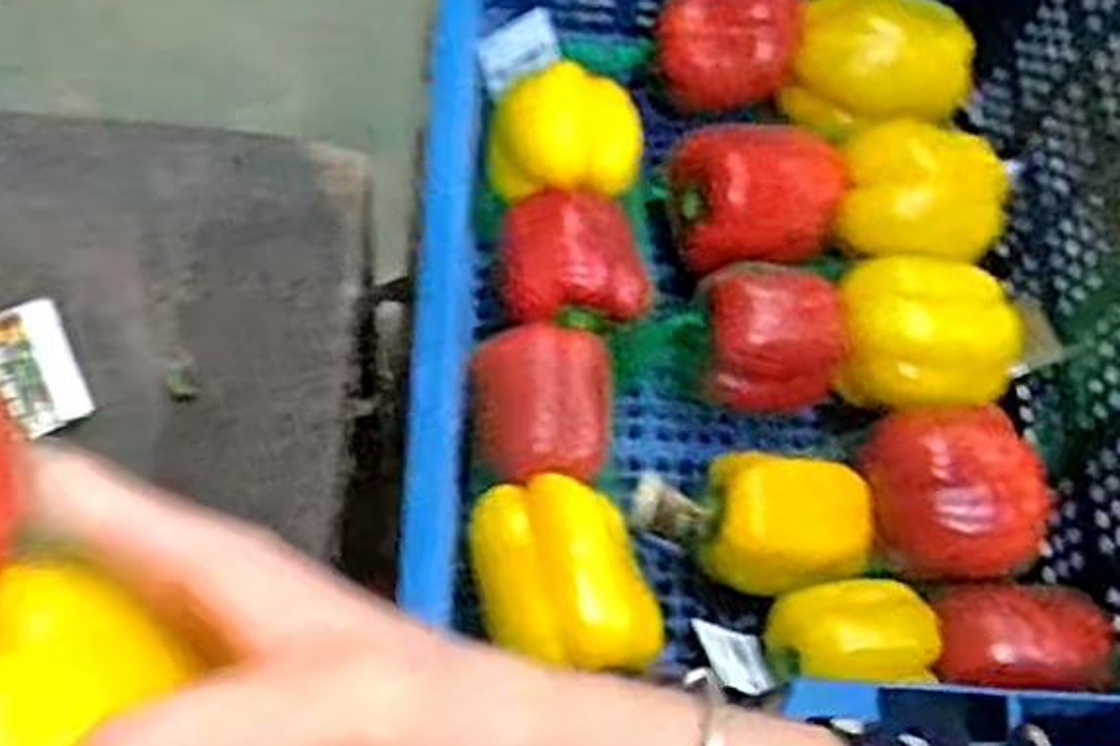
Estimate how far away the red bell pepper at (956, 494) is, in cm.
67.7
